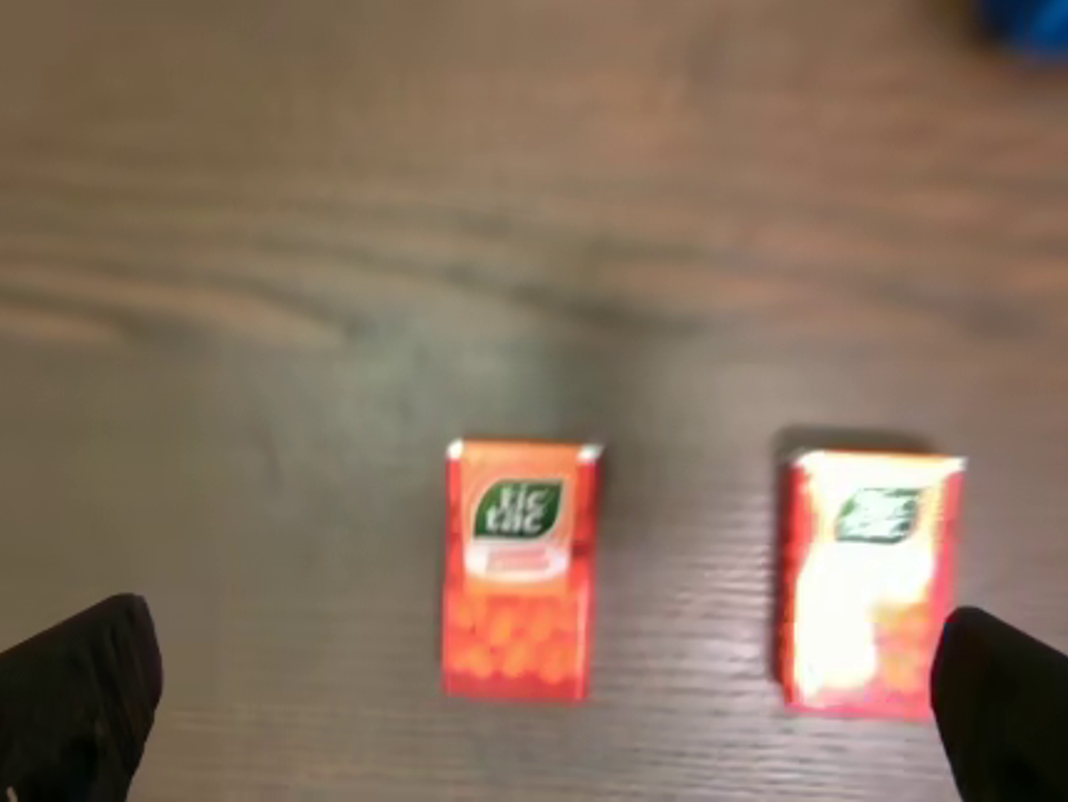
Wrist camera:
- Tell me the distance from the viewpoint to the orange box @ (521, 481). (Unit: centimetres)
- approximately 19.3 centimetres
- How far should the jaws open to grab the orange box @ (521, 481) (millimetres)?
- approximately 35 millimetres
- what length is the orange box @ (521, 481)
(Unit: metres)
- approximately 0.063 metres
